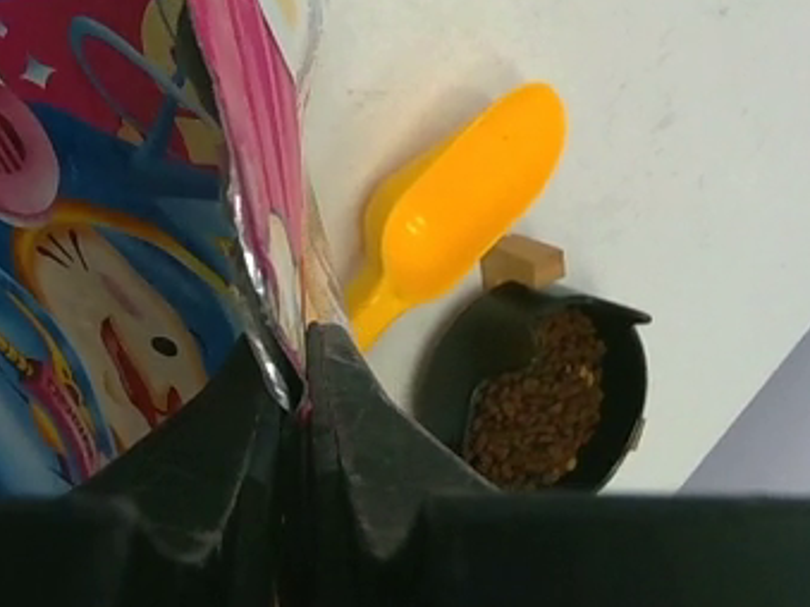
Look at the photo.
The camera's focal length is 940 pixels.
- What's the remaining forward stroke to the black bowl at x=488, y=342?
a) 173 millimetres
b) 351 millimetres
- a)
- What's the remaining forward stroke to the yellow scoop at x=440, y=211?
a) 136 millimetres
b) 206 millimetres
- b)
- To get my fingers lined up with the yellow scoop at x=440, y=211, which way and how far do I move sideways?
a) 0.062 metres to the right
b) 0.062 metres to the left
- a)
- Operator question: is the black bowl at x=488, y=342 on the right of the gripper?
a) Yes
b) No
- a)
